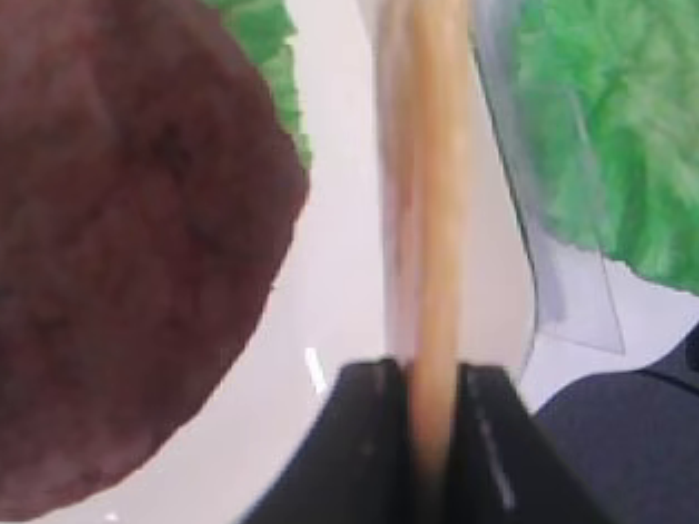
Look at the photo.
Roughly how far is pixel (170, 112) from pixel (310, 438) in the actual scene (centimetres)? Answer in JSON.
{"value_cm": 8.5}

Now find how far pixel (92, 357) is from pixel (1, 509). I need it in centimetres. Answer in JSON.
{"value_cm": 2.5}

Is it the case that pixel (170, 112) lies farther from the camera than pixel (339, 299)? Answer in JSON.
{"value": false}

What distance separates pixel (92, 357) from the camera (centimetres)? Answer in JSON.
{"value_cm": 17.6}

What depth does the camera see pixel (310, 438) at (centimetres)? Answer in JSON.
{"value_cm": 10.0}

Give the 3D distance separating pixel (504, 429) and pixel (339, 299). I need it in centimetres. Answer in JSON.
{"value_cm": 16.1}

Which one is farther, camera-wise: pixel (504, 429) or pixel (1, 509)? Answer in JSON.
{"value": "pixel (1, 509)"}

